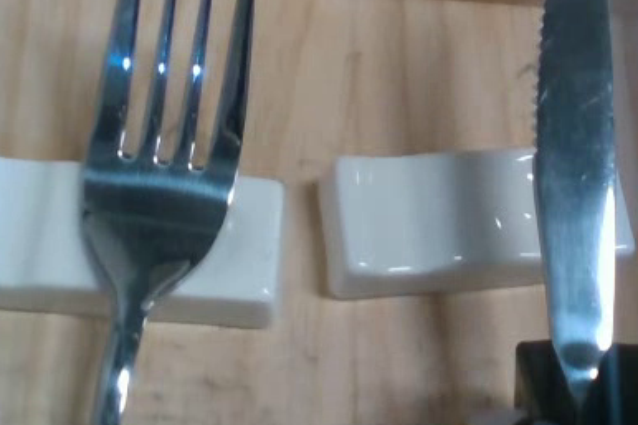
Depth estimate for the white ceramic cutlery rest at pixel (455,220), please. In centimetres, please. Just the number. 23.9
